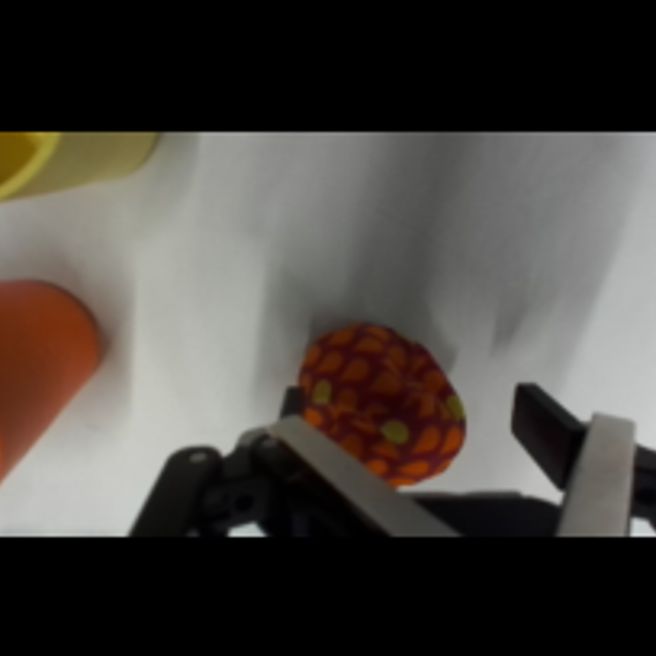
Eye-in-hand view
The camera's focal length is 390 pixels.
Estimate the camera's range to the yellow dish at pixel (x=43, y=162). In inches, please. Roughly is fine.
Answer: 4 inches
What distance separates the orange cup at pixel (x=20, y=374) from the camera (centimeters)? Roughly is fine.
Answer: 13 centimeters
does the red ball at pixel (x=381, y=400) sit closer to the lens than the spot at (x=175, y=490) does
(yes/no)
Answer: no
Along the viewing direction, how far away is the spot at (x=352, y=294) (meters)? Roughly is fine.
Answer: 0.18 meters
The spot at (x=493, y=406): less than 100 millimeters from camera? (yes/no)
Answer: no
